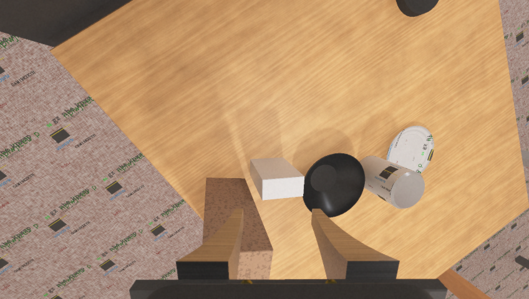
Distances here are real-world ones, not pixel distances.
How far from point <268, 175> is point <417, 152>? About 40 cm
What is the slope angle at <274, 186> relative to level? About 0 deg
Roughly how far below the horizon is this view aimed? About 70 deg
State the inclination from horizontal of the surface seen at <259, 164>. About 90 deg
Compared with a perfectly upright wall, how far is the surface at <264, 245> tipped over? About 0 deg
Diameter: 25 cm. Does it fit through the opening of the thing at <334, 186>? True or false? False
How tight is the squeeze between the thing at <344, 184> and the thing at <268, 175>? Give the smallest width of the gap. About 3 cm
